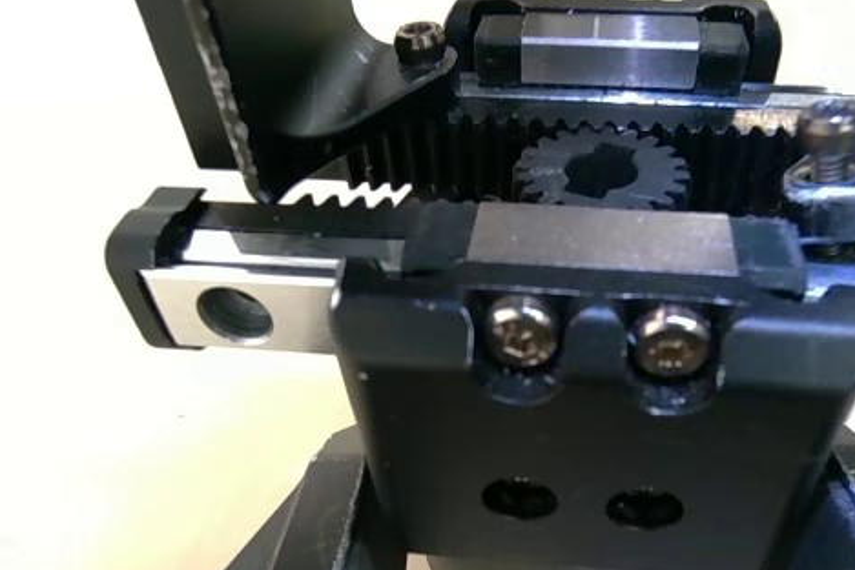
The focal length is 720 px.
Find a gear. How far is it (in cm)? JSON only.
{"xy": [617, 168], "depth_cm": 7.2}
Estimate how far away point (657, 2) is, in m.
0.078
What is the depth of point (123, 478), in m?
0.112
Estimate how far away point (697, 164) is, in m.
0.077
